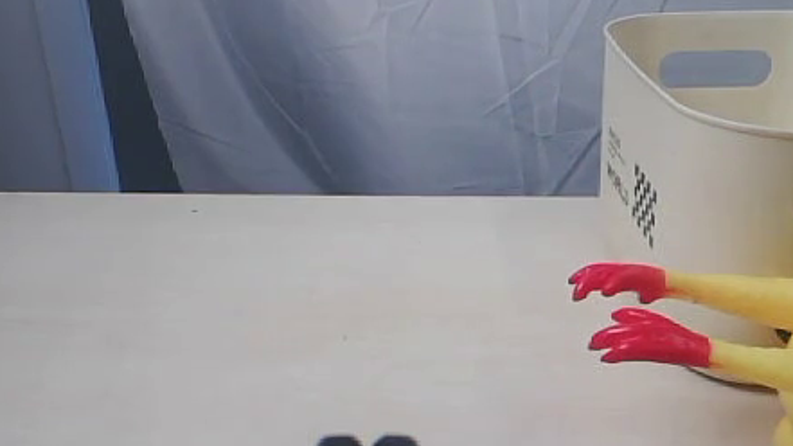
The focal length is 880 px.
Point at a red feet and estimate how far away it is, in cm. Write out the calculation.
Position in the image: (644, 337)
Edge pixels: (650, 360), (652, 312)
Apparent size = √((652 − 650)² + (360 − 312)²) = 48 px
Physical size ≈ 2.0 cm
Distance = focal length × physical size / apparent size = 880 × 2.0 / 48 = 36.7 cm
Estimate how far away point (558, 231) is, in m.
0.638
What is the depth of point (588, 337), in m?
0.513
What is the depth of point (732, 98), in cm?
62.8
